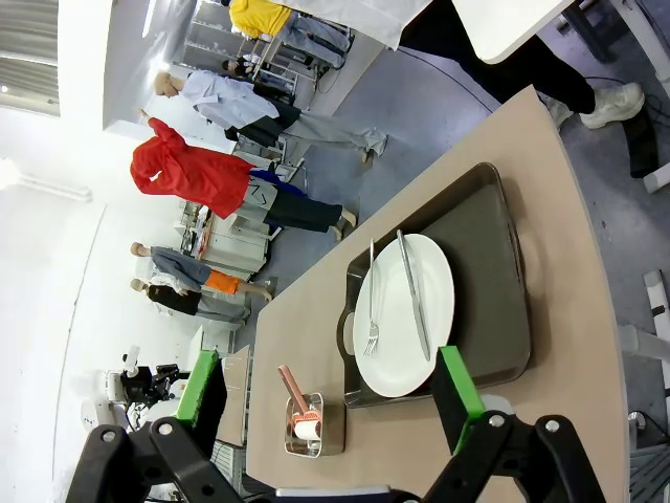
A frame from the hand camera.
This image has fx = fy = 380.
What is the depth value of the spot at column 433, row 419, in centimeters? around 48.1cm
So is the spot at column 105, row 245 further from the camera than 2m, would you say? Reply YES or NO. YES
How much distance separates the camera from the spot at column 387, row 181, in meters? around 2.416m
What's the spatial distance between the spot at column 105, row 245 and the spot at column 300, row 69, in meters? around 3.671m
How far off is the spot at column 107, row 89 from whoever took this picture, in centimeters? around 354.0cm
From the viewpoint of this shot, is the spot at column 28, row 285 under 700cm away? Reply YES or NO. YES
